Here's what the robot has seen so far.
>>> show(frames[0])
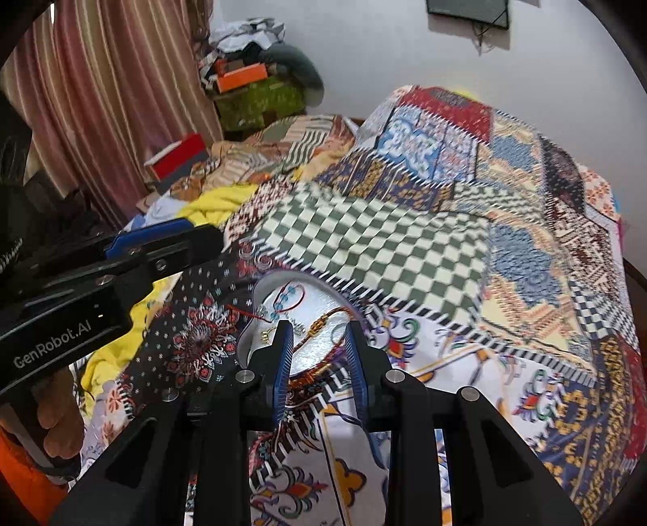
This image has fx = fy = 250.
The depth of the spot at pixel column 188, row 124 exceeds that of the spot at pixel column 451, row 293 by 111.6 cm.
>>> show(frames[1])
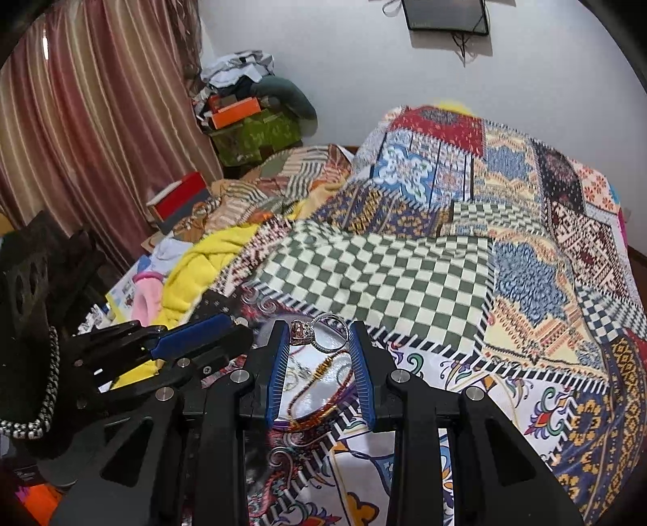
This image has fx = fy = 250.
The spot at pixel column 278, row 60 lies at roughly 119.3 cm from the camera.
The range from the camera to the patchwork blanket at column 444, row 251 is 25.1 cm.
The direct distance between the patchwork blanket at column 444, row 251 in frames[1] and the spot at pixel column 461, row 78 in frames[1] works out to 121.4 cm.
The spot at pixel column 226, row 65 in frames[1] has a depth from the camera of 108.4 cm.
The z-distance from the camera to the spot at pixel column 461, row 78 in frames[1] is 80.1 cm.
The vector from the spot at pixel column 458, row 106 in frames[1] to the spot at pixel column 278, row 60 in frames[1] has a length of 113.4 cm.
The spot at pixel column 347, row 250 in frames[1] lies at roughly 27.9 cm from the camera.
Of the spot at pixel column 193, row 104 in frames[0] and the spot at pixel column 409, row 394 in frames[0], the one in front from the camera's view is the spot at pixel column 409, row 394 in frames[0].
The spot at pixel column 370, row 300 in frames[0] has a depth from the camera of 21.5 cm.
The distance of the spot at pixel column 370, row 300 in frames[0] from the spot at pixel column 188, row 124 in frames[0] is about 171.0 cm.
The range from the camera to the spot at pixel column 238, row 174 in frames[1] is 156.7 cm.
